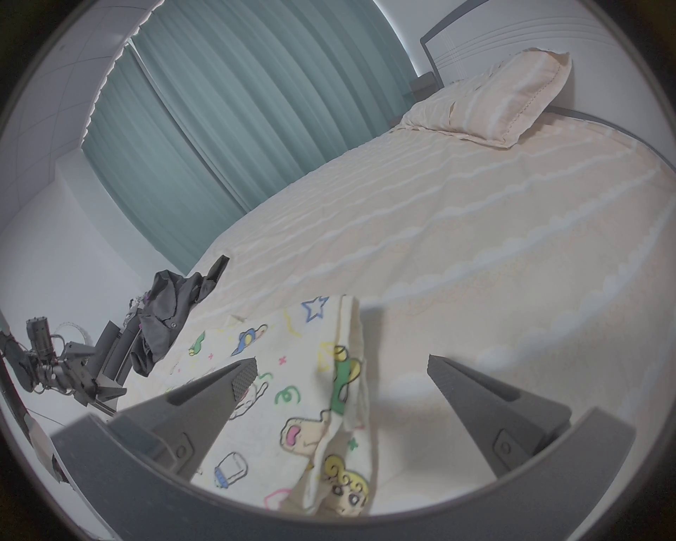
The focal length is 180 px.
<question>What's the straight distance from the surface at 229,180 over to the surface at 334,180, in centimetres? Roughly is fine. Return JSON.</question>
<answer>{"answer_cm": 133}</answer>
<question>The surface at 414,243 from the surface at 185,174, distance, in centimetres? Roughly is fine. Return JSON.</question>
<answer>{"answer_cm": 205}</answer>
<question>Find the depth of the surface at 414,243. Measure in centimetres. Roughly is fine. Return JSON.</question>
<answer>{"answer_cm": 18}</answer>
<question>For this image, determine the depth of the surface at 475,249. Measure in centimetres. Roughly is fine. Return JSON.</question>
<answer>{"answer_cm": 14}</answer>
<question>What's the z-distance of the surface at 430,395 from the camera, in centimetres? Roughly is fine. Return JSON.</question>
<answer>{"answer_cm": 9}</answer>
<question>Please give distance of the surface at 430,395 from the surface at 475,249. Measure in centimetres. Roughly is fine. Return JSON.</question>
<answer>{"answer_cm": 12}</answer>
